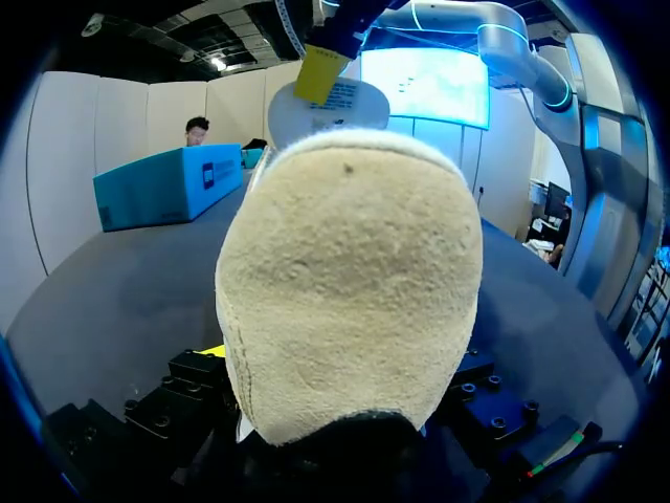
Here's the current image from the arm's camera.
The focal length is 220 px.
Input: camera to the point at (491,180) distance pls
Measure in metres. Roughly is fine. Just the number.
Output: 1.9
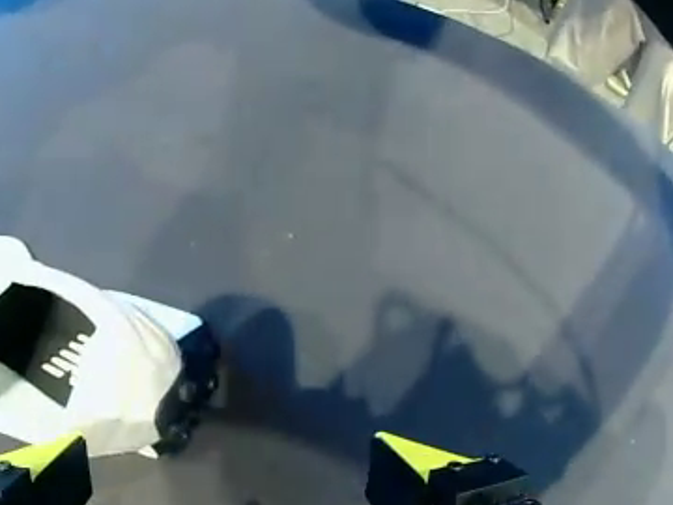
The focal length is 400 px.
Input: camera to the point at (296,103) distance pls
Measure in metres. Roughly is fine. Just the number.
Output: 0.3
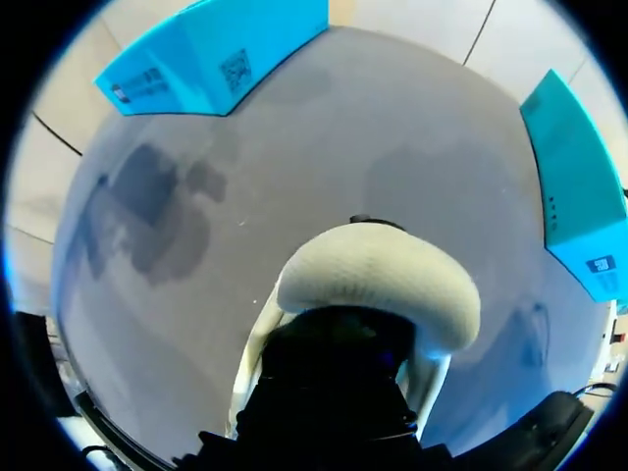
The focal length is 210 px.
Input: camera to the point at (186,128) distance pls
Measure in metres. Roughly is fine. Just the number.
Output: 0.2
